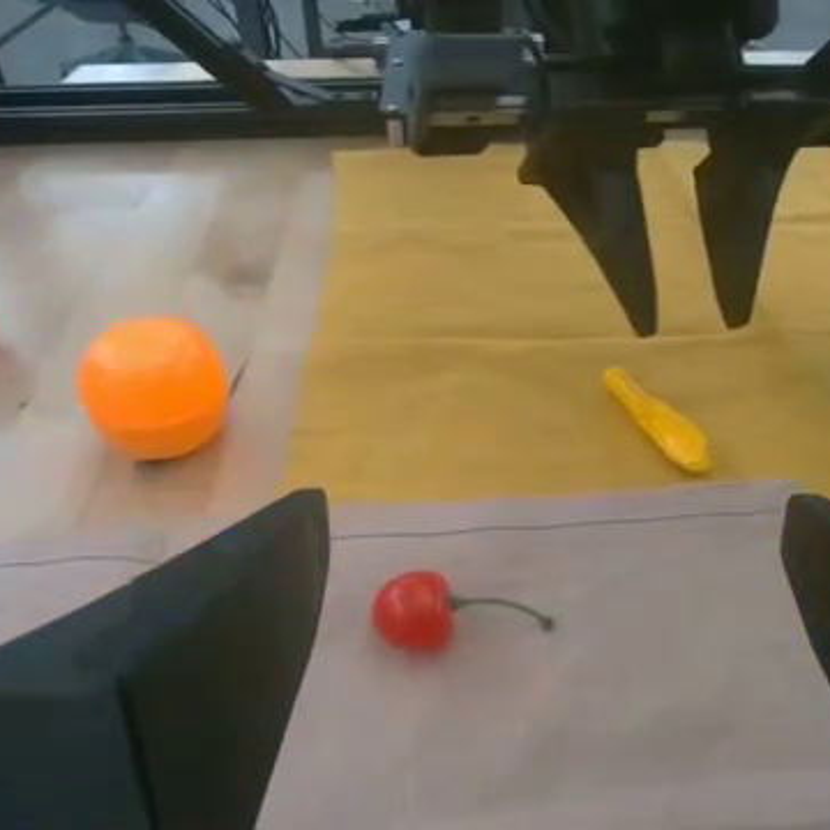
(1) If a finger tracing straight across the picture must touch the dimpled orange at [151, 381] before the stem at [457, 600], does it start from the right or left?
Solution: Left.
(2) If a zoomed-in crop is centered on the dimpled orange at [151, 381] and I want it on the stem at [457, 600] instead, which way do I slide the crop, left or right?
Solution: Right.
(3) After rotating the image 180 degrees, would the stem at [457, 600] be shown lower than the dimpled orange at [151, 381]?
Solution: No.
